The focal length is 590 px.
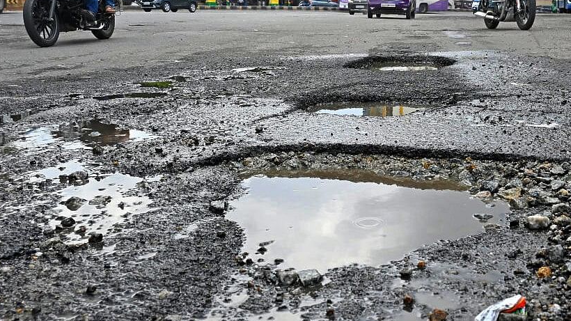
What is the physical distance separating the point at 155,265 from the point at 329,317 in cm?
52

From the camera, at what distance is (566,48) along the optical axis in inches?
270

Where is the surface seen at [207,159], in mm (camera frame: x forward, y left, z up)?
(2607, 336, 7)

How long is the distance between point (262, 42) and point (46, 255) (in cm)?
758

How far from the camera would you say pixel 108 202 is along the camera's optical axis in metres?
2.12

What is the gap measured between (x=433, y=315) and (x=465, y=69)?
425 cm

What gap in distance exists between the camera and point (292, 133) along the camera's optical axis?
302 centimetres

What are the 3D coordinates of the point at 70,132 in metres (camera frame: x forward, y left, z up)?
(3.21, 1.13, 0.15)

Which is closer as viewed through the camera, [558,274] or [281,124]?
[558,274]

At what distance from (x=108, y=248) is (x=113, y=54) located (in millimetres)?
5760

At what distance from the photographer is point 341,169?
251cm

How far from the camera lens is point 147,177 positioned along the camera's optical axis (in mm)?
2385

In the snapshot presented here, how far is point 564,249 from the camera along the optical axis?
1572 millimetres

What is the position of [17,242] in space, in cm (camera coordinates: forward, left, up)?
(178, 77, -24)

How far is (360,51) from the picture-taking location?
685 cm

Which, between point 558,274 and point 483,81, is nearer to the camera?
point 558,274

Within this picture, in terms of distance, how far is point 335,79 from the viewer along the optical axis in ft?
15.6

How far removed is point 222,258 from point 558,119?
7.59 ft

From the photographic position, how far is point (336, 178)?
7.84 ft

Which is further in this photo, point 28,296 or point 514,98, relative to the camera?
point 514,98

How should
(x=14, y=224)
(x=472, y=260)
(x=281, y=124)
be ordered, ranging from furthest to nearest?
(x=281, y=124) → (x=14, y=224) → (x=472, y=260)

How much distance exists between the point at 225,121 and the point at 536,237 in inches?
80.0

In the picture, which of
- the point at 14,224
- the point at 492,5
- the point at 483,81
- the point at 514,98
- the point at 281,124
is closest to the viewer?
the point at 14,224
